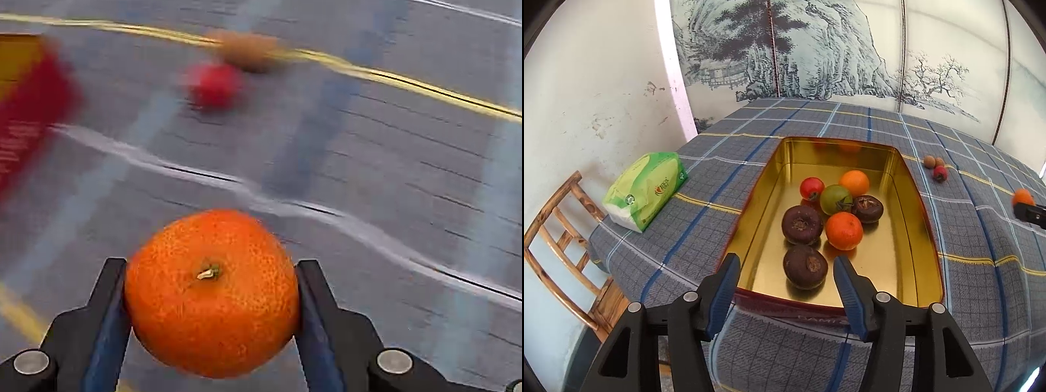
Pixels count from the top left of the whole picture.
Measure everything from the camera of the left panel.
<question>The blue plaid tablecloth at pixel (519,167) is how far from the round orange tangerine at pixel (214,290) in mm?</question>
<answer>approx 189 mm</answer>
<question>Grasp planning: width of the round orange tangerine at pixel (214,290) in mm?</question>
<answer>Probably around 38 mm.</answer>
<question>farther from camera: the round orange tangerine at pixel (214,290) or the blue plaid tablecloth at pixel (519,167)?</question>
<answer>The blue plaid tablecloth lies farther out.</answer>
